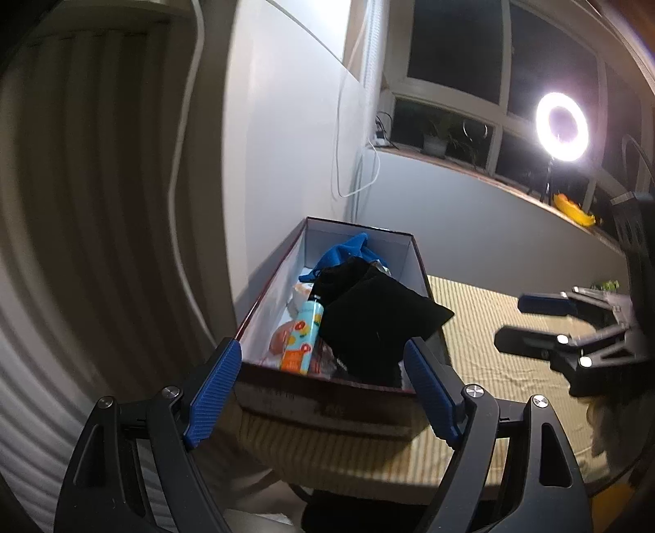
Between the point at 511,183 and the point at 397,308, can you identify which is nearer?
the point at 397,308

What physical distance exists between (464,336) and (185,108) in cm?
43.1

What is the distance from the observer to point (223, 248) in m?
0.195

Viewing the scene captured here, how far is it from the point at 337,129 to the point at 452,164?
710 millimetres

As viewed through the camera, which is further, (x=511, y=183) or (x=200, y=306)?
(x=511, y=183)

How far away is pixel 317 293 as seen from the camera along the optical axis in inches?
10.28

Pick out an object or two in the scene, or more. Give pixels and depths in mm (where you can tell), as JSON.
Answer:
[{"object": "wooden sill", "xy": [462, 169]}, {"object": "lit ring light", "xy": [561, 126]}, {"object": "potted plant", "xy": [437, 137], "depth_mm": 1087}]

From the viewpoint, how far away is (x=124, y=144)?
0.152 m

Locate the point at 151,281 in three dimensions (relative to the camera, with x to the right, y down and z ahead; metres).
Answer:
(-0.190, 0.010, 0.234)

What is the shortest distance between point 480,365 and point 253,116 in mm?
402

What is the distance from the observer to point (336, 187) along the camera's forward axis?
0.552 meters

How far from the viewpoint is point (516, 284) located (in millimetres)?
732

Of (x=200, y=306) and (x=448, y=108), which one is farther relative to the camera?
(x=448, y=108)

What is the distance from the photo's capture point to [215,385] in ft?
0.268

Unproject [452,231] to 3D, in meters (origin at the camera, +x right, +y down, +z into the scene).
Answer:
(0.417, -0.133, 0.734)

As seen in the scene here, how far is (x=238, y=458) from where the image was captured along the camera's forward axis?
2.014 feet

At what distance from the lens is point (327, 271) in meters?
0.274

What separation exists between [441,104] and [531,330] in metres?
1.453
